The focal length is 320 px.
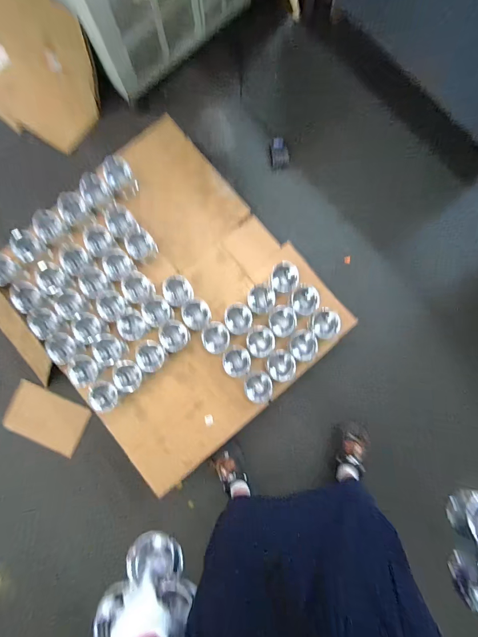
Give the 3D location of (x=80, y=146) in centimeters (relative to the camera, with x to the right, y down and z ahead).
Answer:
(-68.4, -73.8, 139.7)

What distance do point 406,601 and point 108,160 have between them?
4.556 ft

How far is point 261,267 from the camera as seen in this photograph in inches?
45.84

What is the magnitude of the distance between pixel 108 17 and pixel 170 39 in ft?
1.054

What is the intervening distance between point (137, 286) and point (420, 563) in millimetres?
1310

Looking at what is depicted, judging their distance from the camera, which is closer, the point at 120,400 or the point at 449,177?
the point at 120,400

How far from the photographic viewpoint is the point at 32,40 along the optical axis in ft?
4.301

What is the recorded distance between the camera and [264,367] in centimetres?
112.9

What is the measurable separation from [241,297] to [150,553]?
777mm

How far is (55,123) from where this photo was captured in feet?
4.546

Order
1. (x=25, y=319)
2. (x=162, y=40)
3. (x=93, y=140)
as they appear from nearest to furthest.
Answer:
(x=25, y=319), (x=162, y=40), (x=93, y=140)

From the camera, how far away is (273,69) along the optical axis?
1391 mm

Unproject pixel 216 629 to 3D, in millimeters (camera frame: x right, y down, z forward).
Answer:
(-33, 454, 473)

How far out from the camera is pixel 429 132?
4.898 feet

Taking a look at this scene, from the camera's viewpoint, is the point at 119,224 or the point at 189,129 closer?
the point at 119,224

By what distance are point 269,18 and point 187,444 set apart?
5.881 feet

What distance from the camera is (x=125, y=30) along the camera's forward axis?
105.6 cm

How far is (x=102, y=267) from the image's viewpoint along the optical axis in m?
1.109

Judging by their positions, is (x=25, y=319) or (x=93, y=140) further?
(x=93, y=140)

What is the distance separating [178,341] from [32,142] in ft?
3.651

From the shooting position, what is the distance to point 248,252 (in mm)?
1168

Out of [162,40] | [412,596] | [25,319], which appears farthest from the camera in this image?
[162,40]

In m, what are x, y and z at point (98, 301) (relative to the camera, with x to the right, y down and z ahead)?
(-0.483, -0.057, 1.114)
